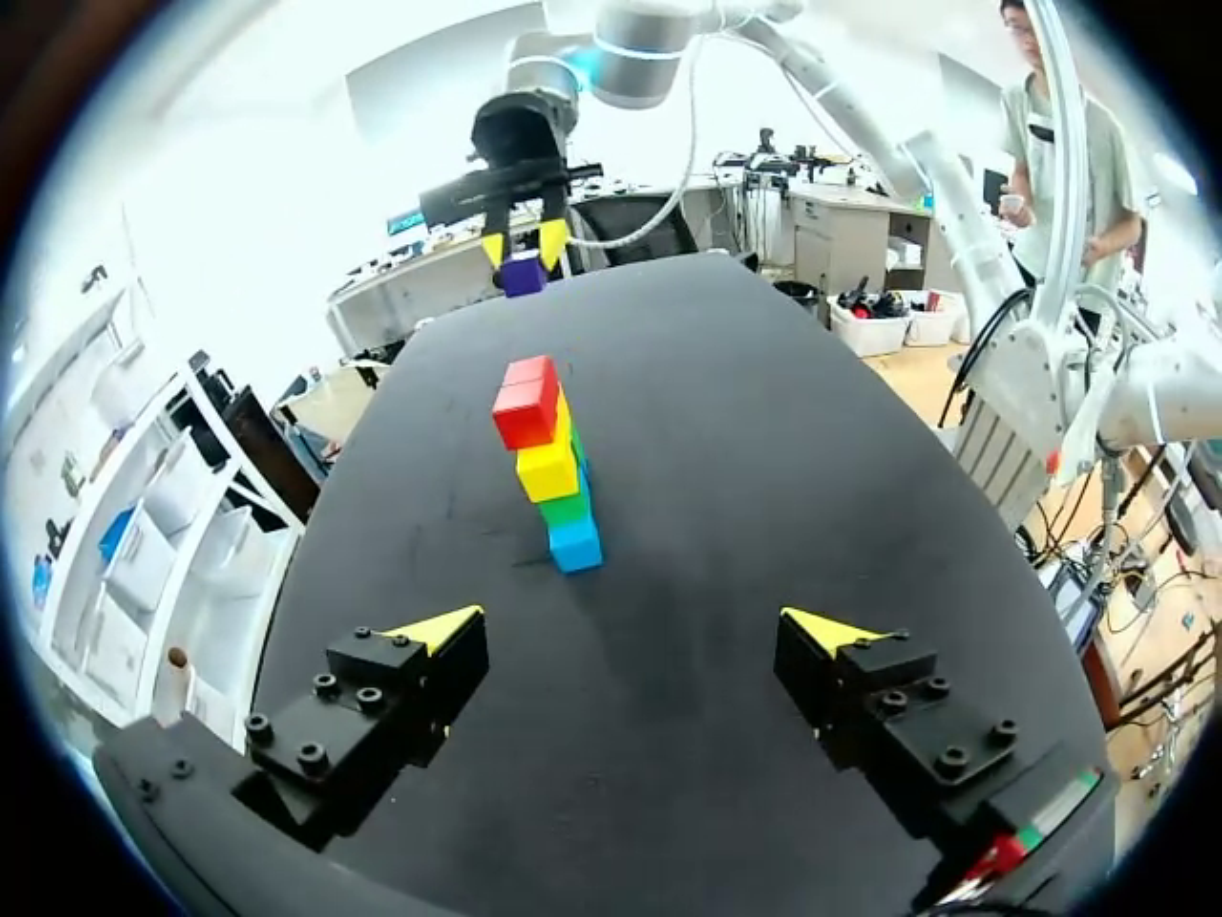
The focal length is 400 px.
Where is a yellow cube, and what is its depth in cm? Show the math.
Position in the image: (545, 467)
Edge pixels: (517, 452), (570, 445)
Span in pixels = sqrt((570 - 517)**2 + (452 - 445)**2) = 53 px
Real span ~ 3.3 cm
Distance from the camera = focal length * real span / span in pixels = 400 * 3.3 / 53 = 24.9 cm
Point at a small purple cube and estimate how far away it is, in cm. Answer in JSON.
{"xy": [524, 276], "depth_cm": 27.5}
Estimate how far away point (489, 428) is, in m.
0.424
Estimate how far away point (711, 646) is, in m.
0.224
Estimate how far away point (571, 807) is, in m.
0.163
